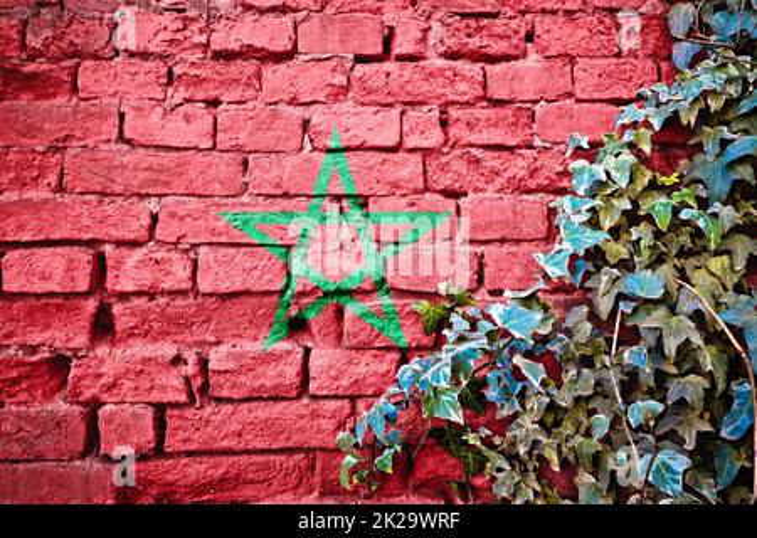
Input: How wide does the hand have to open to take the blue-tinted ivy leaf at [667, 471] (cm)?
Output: The physical width of the blue-tinted ivy leaf at [667, 471] comes out to 5.6 cm.
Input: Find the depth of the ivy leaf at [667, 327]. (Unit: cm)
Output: Seen from the camera, the ivy leaf at [667, 327] lies at a depth of 85.2 cm.
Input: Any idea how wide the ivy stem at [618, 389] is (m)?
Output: To fit around the ivy stem at [618, 389], the fingers should spread 0.004 m.
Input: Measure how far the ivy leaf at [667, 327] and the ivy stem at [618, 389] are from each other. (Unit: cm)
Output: The ivy leaf at [667, 327] and the ivy stem at [618, 389] sit about 10.5 cm from each other.
